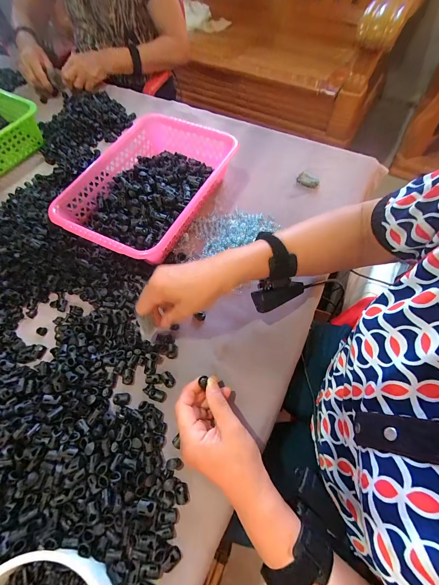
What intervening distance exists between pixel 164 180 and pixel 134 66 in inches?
22.77

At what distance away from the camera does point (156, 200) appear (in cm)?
45.5

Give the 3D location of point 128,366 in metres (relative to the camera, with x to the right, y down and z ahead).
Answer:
(-0.129, 0.105, 0.365)

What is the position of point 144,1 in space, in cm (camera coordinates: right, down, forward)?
(-22.6, -87.4, 77.9)

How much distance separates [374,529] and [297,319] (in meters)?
0.24

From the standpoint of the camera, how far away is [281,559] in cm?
23.2

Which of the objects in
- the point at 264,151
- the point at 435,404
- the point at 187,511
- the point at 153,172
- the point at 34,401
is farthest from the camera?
the point at 264,151

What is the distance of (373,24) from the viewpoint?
2.610 ft

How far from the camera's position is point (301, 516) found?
0.27 m

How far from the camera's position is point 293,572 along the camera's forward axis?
0.748 ft

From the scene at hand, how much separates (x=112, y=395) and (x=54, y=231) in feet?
0.95

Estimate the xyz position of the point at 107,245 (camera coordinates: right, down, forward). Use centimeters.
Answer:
(-16.6, -7.1, 38.5)

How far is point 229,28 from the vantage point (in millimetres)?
1621

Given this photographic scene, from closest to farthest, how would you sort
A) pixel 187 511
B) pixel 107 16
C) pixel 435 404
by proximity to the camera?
pixel 435 404 < pixel 187 511 < pixel 107 16

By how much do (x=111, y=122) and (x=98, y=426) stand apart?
686 millimetres

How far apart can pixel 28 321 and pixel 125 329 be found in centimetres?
16.2

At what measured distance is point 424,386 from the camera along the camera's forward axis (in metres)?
0.20

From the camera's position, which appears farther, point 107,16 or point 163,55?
point 163,55

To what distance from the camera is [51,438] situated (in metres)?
0.31

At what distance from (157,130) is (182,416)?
545 mm

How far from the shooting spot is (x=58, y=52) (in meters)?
0.91

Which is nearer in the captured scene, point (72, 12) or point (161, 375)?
point (161, 375)

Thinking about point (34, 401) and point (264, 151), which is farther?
point (264, 151)
